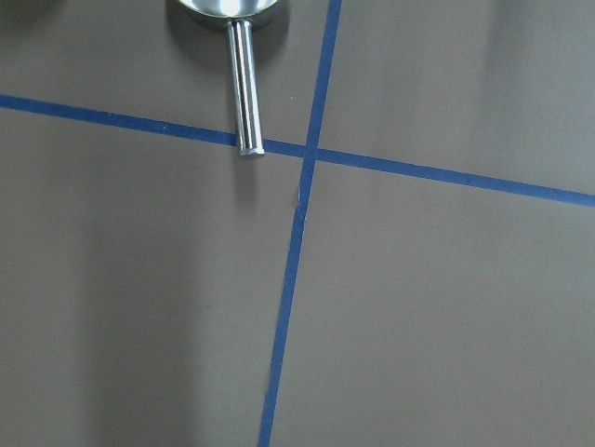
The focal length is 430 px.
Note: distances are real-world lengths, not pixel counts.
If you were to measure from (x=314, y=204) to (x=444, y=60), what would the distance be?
0.16 m

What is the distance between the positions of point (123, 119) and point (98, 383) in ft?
0.70

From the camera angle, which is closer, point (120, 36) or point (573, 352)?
point (120, 36)

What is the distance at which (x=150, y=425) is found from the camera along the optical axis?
0.35 metres

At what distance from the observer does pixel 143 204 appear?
344 mm

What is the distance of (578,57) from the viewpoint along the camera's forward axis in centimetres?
36.8

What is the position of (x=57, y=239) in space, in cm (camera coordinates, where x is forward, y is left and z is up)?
(33.9, 19.1, -1.4)

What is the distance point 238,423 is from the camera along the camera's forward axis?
360 millimetres

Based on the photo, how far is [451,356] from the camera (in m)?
0.37

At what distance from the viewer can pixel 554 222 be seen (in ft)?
1.23

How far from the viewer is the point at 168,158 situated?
344mm

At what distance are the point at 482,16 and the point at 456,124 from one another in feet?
0.30

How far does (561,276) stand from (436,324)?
4.73 inches

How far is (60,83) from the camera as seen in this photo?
334 millimetres

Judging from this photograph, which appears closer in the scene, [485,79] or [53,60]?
[53,60]

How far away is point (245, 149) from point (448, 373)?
258 millimetres

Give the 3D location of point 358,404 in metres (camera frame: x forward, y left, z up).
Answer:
(0.367, -0.051, -0.156)

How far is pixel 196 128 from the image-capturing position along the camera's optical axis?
0.34 meters

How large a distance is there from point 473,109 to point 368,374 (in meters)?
0.24

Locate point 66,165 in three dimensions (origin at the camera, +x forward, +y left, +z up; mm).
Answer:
(337, 182, 45)

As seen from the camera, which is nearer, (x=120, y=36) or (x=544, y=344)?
(x=120, y=36)
